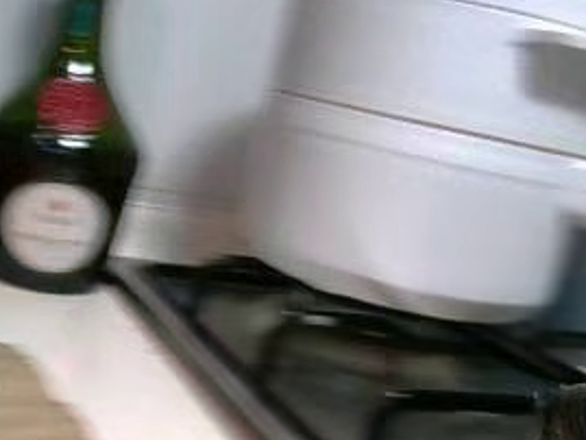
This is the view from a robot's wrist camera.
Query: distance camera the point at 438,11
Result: 45.6 cm
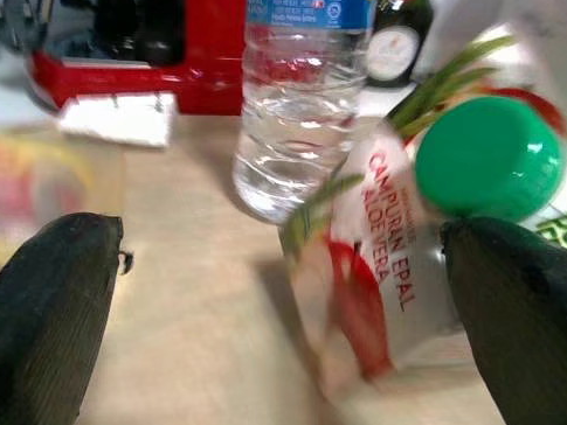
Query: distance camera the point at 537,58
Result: 12.2 cm
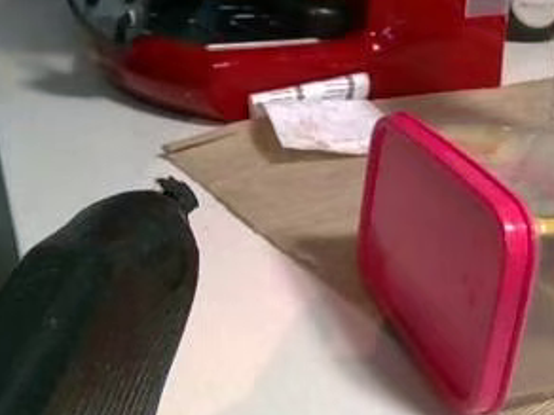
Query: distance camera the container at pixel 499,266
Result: 18.4 cm
